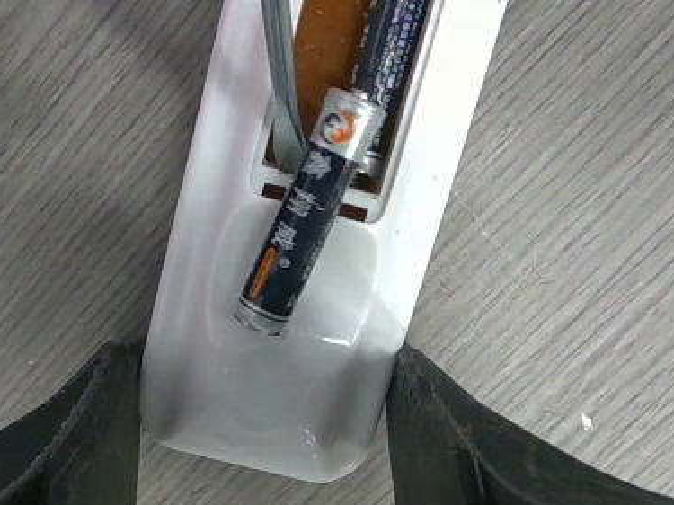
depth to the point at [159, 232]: 14.4 centimetres
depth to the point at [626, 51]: 14.5 centimetres
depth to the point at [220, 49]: 12.8 centimetres
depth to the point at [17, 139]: 13.8 centimetres
